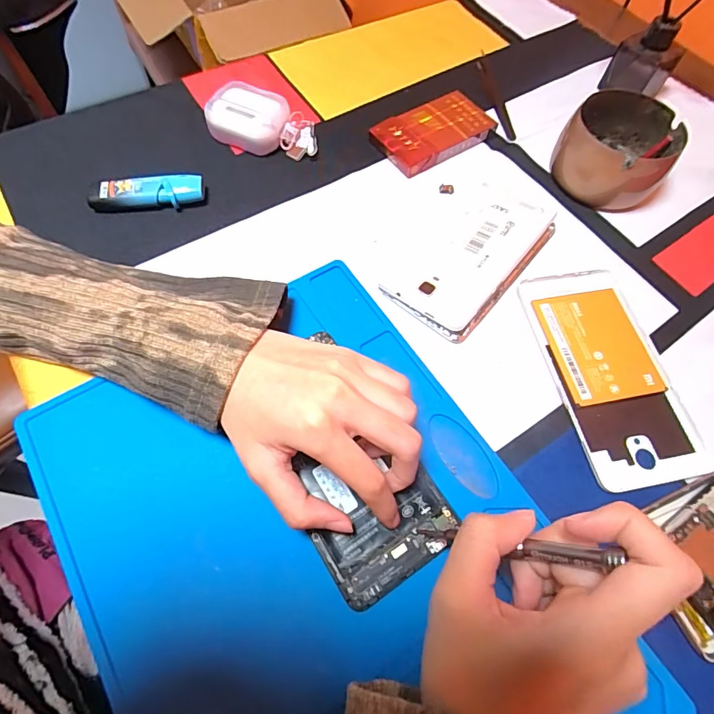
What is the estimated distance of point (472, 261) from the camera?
1.007ft

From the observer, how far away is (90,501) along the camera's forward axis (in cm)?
23.9

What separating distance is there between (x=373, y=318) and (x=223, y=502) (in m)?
0.15

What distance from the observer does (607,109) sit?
1.189 ft

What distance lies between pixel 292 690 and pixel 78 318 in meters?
0.22

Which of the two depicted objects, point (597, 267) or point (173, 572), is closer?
point (173, 572)

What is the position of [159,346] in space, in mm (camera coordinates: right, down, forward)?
(-104, -6, 228)

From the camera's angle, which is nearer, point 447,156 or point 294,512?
point 294,512

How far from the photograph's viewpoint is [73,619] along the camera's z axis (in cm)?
35.4

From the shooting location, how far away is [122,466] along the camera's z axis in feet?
0.81

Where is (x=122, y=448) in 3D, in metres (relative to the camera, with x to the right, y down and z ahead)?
(-0.137, 0.054, 0.252)

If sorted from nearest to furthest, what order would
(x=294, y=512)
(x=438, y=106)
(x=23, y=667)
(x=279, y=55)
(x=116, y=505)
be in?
(x=294, y=512), (x=116, y=505), (x=23, y=667), (x=438, y=106), (x=279, y=55)

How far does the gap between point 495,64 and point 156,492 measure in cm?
50.5

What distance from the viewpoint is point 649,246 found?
1.121 feet

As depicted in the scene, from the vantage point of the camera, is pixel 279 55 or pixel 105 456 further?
pixel 279 55

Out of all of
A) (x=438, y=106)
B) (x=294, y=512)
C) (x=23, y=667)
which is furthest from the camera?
(x=438, y=106)

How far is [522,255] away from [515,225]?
0.087 feet

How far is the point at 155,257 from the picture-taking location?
0.31 m

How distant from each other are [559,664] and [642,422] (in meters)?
0.19

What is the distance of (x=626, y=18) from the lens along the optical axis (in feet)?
1.66

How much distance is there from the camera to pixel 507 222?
326 mm

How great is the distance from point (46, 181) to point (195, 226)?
142 millimetres

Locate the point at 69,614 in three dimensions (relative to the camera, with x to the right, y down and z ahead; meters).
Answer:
(-0.237, 0.212, 0.356)
